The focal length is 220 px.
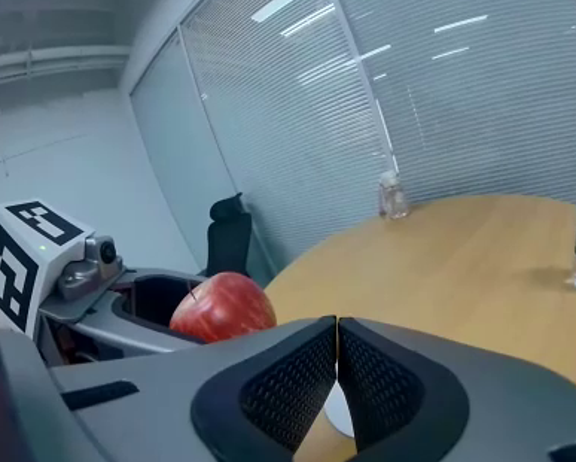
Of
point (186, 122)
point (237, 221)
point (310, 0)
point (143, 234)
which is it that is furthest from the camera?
point (143, 234)

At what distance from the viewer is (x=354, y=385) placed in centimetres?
8.9

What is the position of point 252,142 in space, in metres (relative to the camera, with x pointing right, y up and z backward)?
(-0.229, 0.527, -1.313)

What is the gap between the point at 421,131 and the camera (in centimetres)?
78.9

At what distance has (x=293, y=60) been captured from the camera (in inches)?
37.70

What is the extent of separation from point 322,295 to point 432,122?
0.824 m

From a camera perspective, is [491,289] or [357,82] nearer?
[491,289]

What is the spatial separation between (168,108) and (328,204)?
154.8 cm

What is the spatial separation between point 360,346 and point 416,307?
0.371 m

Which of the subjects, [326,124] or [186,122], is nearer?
[326,124]

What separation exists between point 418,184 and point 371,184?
23.0 centimetres

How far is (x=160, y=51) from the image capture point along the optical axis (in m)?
1.478

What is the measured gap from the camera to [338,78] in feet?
2.893

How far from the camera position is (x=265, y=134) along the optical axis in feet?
4.060

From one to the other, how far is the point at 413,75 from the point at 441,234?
68.9cm

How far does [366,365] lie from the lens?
3.19 inches

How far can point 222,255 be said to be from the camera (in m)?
1.450

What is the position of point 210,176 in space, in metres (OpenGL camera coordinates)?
(-0.587, 0.394, -1.662)

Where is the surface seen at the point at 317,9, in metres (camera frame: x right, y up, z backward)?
(0.086, 1.038, -0.773)

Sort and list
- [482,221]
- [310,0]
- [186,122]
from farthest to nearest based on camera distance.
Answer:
[186,122] > [310,0] > [482,221]

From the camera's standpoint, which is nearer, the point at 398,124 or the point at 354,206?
the point at 398,124

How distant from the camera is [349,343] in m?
0.095

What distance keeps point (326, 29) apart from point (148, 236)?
2212mm
